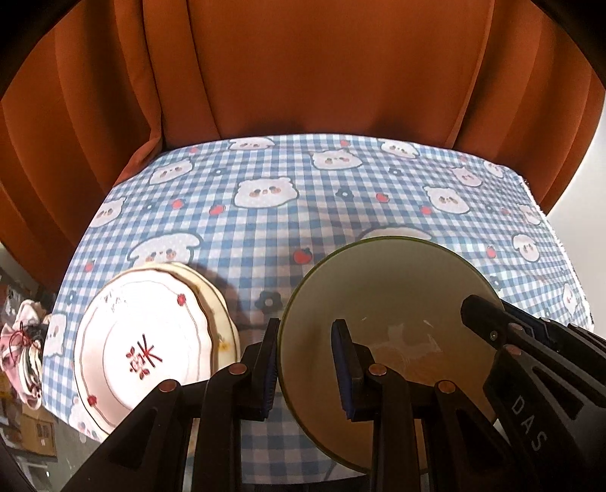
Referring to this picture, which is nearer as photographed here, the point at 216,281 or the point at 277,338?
the point at 277,338

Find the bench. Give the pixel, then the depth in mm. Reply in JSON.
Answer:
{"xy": [303, 212], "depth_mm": 324}

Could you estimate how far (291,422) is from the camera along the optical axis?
0.587 ft

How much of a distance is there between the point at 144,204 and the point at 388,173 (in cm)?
45.5

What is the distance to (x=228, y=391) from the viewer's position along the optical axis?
0.06 meters

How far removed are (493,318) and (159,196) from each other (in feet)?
1.52

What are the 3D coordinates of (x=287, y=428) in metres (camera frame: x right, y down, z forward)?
(-0.017, 0.150, 0.175)

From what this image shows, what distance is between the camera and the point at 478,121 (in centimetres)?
40.4

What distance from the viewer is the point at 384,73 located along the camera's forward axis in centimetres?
34.4

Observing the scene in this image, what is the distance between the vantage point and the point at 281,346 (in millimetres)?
90

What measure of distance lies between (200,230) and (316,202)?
0.17 m

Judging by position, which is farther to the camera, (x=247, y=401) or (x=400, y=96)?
(x=400, y=96)

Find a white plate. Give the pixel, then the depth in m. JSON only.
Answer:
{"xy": [147, 341], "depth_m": 0.185}

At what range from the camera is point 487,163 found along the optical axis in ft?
1.56

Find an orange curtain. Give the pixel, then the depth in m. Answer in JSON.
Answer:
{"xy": [303, 76], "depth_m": 0.350}

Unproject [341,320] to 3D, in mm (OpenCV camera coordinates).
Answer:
(16, 25, 102)

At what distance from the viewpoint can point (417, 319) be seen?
0.13m

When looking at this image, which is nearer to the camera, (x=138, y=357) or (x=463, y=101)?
(x=138, y=357)

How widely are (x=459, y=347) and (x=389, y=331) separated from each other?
4.6cm

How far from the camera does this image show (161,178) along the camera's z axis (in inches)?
14.93
